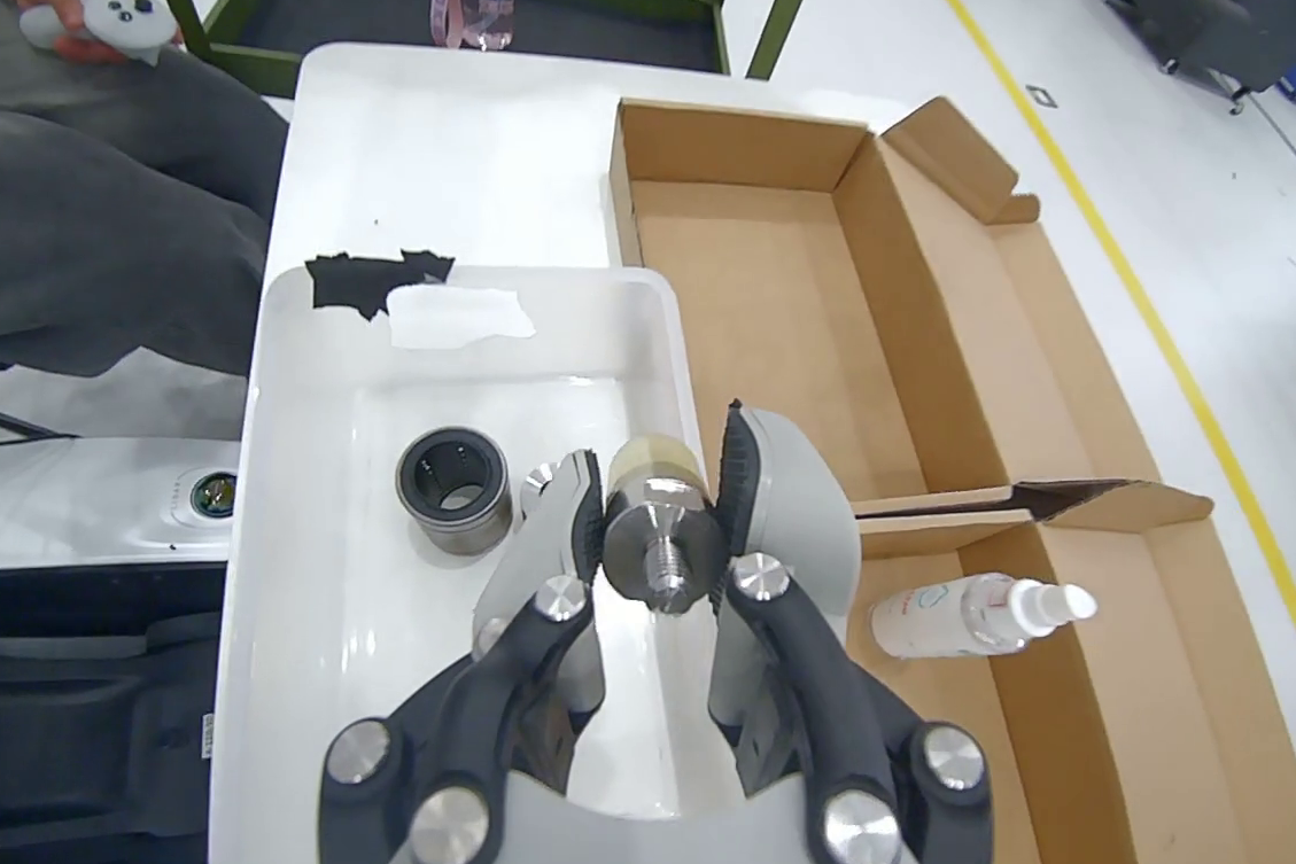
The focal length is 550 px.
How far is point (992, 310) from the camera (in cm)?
44.9
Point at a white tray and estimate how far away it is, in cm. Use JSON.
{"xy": [344, 608], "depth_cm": 29.3}
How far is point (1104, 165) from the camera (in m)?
1.89
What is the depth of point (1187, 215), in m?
1.93
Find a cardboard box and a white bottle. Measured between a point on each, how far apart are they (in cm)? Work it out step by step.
Cardboard box: at (879, 293), depth ≈ 44.2 cm
White bottle: at (987, 613), depth ≈ 25.9 cm
Difference across the image ≈ 20.8 cm
Depth difference = 44.2 - 25.9 = 18.3 cm
Total distance = sqrt(difference across the image^2 + depth difference^2) = sqrt(20.8^2 + 18.3^2) = 27.7 cm
